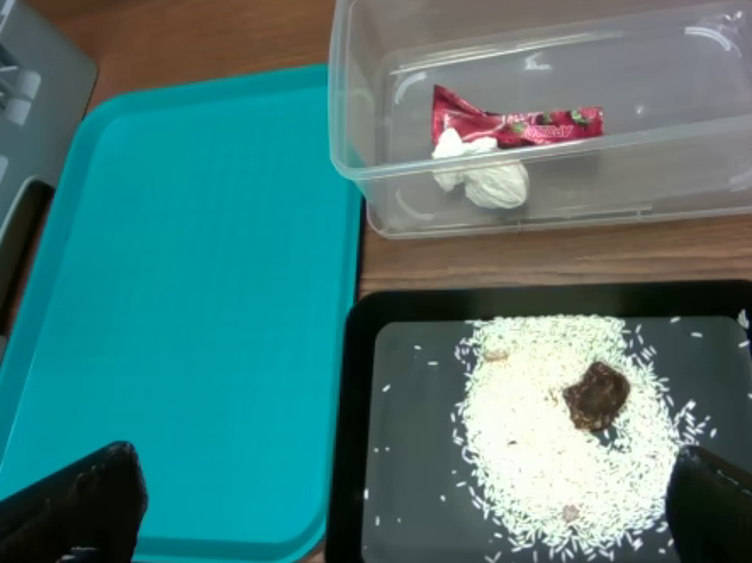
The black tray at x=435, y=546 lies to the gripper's right.
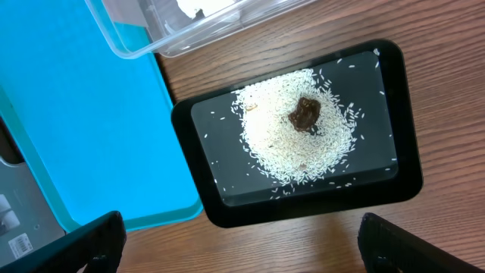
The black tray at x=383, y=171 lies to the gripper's right.
